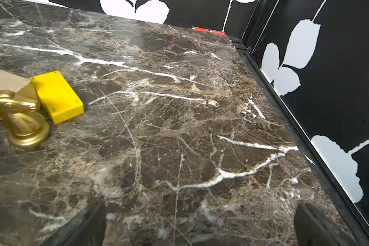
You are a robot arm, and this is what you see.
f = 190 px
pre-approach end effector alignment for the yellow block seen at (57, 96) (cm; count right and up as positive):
(-14.5, +0.2)
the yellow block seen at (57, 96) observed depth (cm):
20.0
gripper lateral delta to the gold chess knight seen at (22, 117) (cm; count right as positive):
-14.3
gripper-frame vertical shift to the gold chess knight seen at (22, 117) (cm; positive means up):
+0.6
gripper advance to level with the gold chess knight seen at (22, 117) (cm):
7.1
